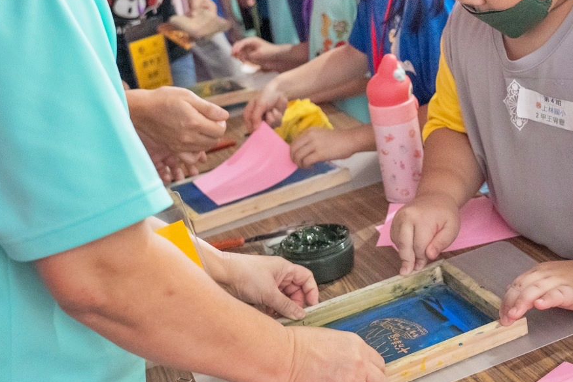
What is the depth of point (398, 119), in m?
1.523
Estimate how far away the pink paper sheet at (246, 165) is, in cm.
179.9
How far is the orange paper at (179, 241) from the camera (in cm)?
112.9
